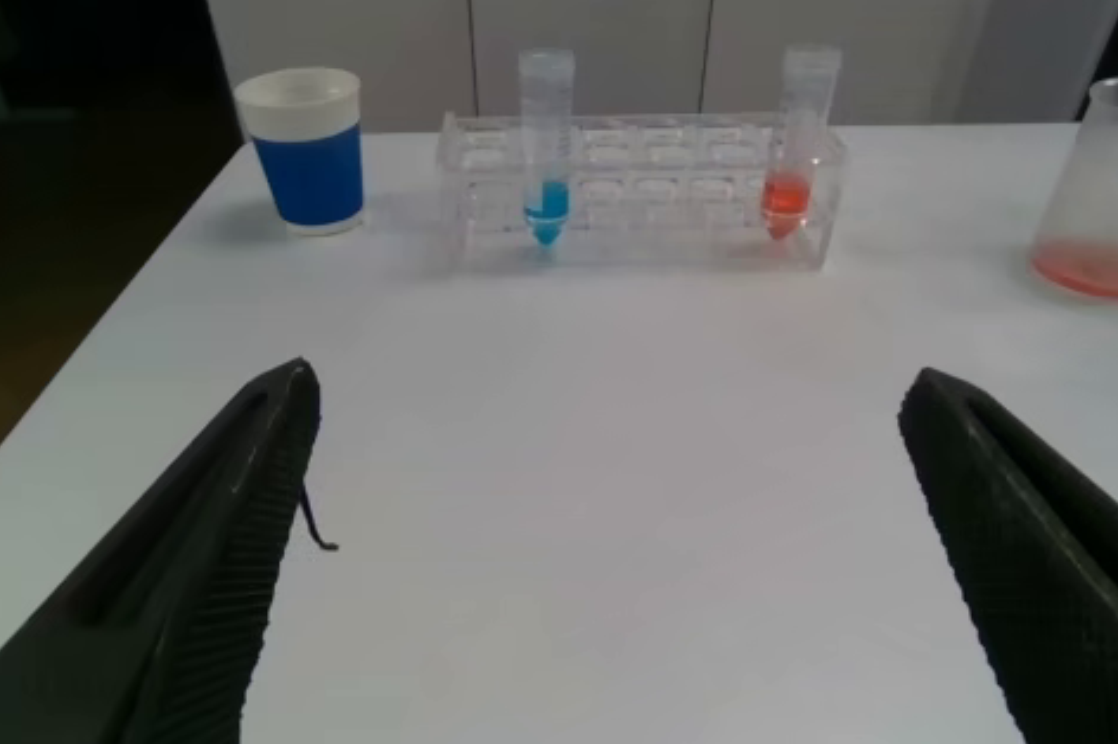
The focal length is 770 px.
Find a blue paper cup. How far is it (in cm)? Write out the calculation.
Position in the image: (297, 145)
Endpoints: (296, 69), (303, 232)
Span in pixels = √((303 - 296)² + (232 - 69)²) = 163 px
Actual span ≈ 10.7 cm
Distance from the camera = focal length × actual span / span in pixels = 770 × 10.7 / 163 = 50.5 cm
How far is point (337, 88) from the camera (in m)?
0.51
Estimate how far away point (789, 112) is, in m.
0.43
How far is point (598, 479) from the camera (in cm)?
34.3
